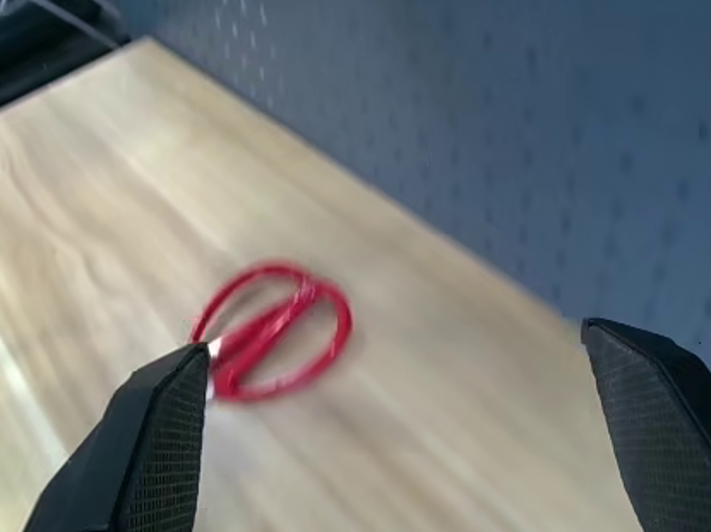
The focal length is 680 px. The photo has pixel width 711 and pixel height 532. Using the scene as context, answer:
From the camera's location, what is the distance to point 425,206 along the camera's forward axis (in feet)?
1.273

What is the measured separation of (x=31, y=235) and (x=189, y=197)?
10.6 centimetres

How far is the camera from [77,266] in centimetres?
41.8

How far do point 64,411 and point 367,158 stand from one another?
0.222 meters

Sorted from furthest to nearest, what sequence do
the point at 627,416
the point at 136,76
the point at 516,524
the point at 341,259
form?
1. the point at 136,76
2. the point at 341,259
3. the point at 516,524
4. the point at 627,416

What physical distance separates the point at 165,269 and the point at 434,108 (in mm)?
188

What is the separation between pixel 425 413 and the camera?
1.049 feet

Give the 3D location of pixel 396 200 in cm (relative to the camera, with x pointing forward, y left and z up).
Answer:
(41.3, -2.5, 3.9)

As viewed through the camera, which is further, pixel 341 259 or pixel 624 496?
pixel 341 259

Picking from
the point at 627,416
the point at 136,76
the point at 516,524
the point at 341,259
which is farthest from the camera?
the point at 136,76

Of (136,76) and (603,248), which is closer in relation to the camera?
(603,248)

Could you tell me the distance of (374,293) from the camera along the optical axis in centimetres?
37.4

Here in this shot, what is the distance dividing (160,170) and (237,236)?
97 mm

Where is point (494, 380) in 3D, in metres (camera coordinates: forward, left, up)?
(0.327, -0.068, -0.056)

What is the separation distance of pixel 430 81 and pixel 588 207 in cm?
9.5

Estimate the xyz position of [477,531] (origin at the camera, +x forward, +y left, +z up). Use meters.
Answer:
(0.280, -0.052, -0.113)

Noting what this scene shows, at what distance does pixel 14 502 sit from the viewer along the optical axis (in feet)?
1.028

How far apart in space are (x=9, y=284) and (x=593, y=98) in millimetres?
350

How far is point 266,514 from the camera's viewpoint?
295 millimetres

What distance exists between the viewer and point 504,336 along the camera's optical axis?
343 mm

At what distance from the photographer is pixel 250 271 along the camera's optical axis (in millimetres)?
381

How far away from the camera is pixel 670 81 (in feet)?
0.715
